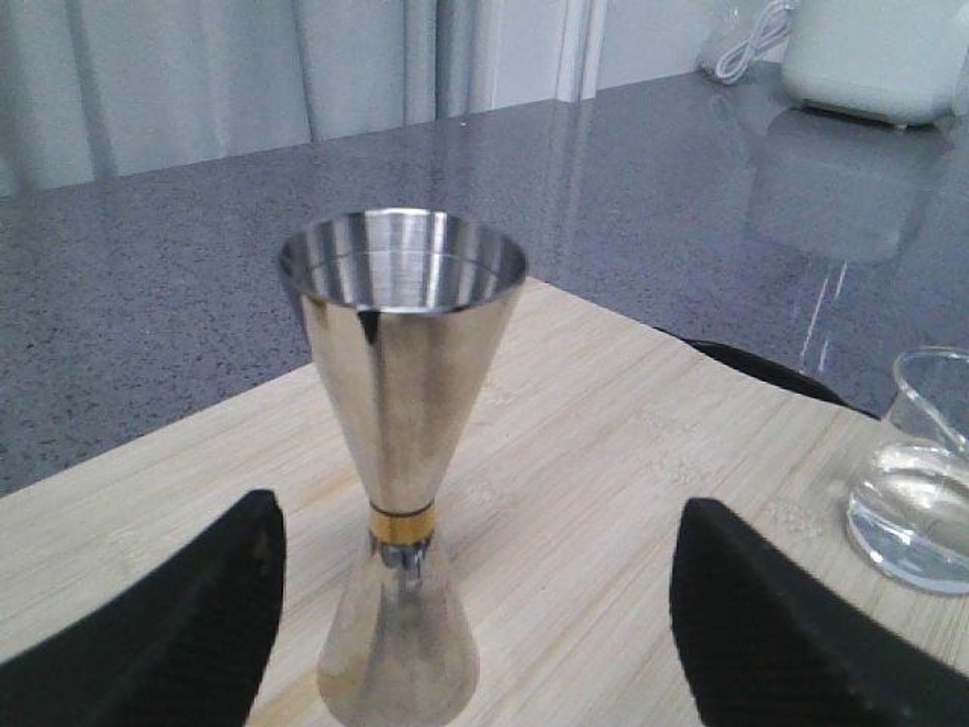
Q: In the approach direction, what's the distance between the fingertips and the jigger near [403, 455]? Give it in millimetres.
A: The jigger near [403, 455] is 30 mm ahead.
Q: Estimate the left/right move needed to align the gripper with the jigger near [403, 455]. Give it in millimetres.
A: Something like 15 mm left.
